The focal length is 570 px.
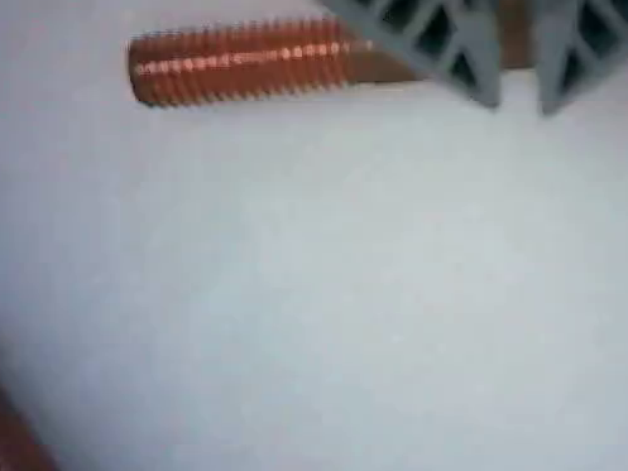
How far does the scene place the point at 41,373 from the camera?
0.176 m

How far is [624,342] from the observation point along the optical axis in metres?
0.156

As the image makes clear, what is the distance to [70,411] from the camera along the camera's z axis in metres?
0.172

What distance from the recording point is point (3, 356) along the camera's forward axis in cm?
17.9

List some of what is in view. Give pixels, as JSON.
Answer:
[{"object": "copper bolt", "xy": [243, 59]}]
